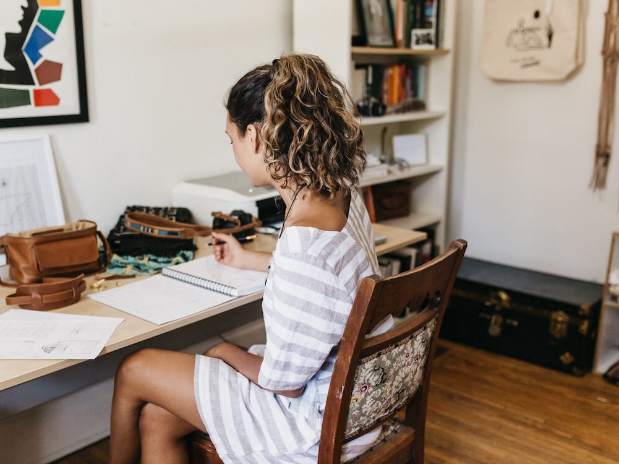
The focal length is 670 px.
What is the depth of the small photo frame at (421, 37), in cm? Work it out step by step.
Edge pixels: (410, 39), (436, 39)
Physical span ≈ 12.1 cm
Span in the image = 436 - 410 = 26 px
Distance = focal length × physical span / span in the image = 670 × 12.1 / 26 = 311.8 cm
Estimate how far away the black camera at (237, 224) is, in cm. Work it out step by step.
Edge pixels: (211, 213), (256, 232)
Physical span ≈ 16.8 cm
Span in the image = √((256 - 211)² + (232 - 213)²) = 49 px
Distance = focal length × physical span / span in the image = 670 × 16.8 / 49 = 229.7 cm
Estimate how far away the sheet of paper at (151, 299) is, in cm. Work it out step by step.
Edge pixels: (88, 295), (233, 298)
Physical span ≈ 38.0 cm
Span in the image = √((233 - 88)² + (298 - 295)²) = 145 px
Distance = focal length × physical span / span in the image = 670 × 38.0 / 145 = 175.6 cm
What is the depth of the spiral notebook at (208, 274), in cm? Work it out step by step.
Edge pixels: (175, 265), (261, 291)
Physical span ≈ 25.4 cm
Span in the image = √((261 - 175)² + (291 - 265)²) = 90 px
Distance = focal length × physical span / span in the image = 670 × 25.4 / 90 = 189.1 cm
